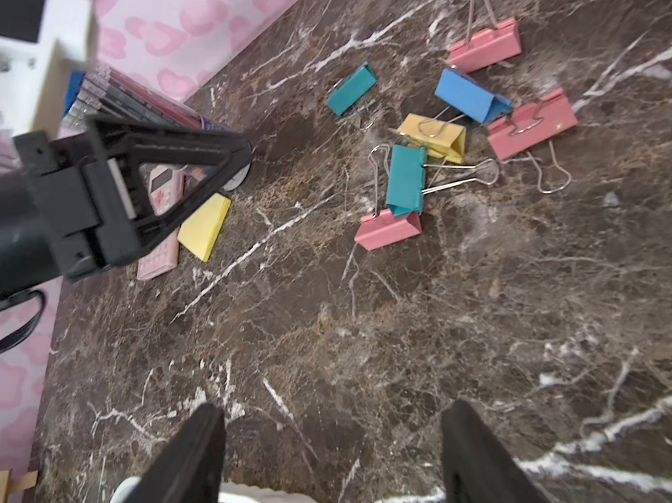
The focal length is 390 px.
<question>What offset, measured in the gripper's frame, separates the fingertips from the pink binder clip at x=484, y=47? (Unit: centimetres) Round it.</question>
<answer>12 to the right, 5 up, 25 forward</answer>
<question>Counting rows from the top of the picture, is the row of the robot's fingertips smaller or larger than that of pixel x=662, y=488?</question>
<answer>smaller</answer>
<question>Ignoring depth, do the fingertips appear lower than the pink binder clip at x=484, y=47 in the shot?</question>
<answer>yes</answer>
